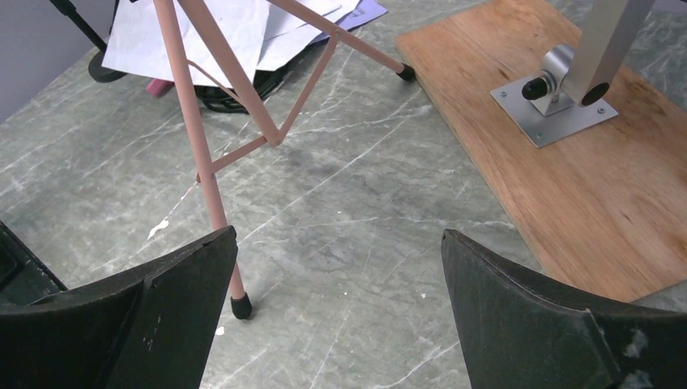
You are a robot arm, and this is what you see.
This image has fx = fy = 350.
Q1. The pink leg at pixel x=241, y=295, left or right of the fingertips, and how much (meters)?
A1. 0.11m left

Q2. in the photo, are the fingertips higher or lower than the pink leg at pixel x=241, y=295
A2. higher

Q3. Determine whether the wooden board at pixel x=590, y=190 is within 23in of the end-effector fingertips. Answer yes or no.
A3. yes

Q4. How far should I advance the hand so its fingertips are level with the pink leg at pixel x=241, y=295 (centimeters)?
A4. 7cm

